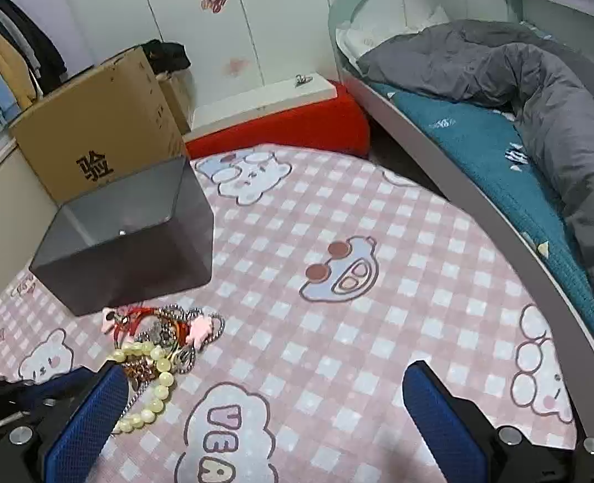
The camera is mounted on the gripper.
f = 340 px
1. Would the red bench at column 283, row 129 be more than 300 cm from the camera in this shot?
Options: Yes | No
No
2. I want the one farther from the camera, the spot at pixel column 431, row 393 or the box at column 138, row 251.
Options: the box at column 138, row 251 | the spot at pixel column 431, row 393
the box at column 138, row 251
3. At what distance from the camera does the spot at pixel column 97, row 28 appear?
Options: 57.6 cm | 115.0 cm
115.0 cm
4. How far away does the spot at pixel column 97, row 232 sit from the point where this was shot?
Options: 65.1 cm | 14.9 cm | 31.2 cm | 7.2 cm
31.2 cm
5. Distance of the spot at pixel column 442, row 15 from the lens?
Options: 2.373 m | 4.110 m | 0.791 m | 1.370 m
1.370 m
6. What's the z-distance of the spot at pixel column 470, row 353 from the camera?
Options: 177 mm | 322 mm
177 mm
